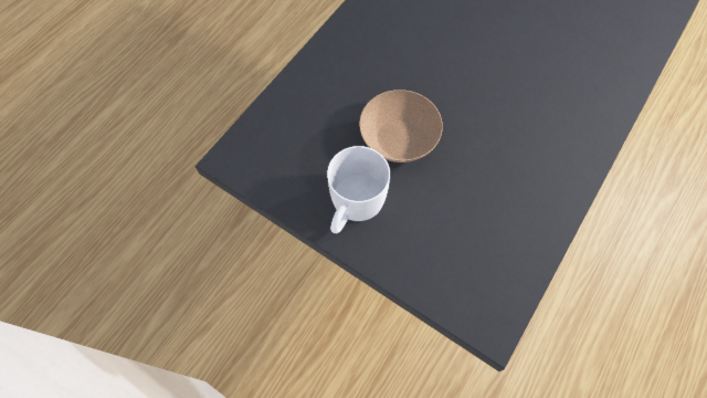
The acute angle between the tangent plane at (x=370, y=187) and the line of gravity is 89°.
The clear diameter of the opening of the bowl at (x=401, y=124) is 5 in.
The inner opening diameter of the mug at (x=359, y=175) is 3 in.
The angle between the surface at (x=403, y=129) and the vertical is 90°.
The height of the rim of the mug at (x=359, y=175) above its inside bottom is 3 in.
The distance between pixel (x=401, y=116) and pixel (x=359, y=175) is 5 in.
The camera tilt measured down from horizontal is 66°.
